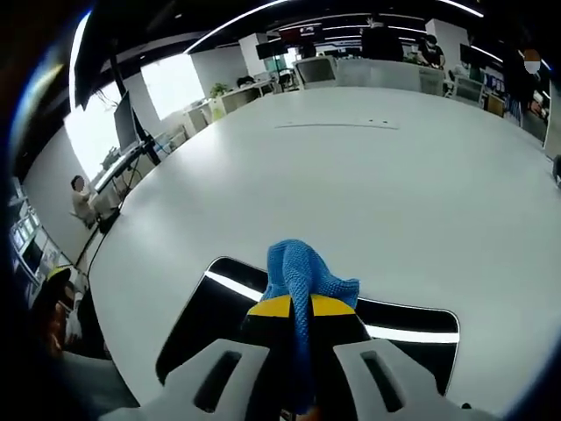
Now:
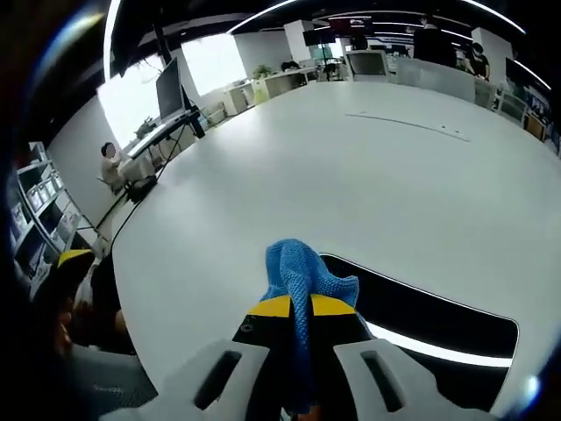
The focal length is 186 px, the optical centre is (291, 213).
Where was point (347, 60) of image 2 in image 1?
[296, 70]
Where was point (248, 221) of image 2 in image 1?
[179, 237]
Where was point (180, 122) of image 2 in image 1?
[136, 153]
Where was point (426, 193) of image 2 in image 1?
[329, 188]
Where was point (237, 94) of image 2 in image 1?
[195, 115]
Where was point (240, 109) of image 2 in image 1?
[199, 129]
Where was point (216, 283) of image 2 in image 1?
[157, 288]
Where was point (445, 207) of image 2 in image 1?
[349, 198]
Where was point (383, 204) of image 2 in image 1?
[282, 207]
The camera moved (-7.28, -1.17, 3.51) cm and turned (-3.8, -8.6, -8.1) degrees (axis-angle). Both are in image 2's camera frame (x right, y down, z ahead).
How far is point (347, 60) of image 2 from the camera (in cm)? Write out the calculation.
In image 1: (296, 70)
Lens distortion: too large to triangulate
Depth ≈ 136.1 cm
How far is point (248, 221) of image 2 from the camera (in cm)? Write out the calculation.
In image 1: (179, 237)
Lens distortion: too large to triangulate
Depth ≈ 21.0 cm
